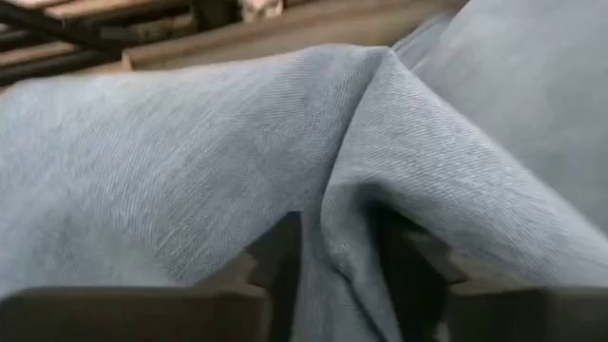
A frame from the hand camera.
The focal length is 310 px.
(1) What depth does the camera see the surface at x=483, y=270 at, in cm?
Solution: 6.5 cm.
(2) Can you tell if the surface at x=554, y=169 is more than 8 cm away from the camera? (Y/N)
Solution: Y.
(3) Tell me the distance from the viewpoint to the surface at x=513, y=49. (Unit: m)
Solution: 0.146 m.
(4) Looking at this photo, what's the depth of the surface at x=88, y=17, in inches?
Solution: 14.6 in.
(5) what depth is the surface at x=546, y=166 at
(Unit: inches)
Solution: 4.9 in.
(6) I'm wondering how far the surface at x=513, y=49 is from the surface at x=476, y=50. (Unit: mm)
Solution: 17 mm.
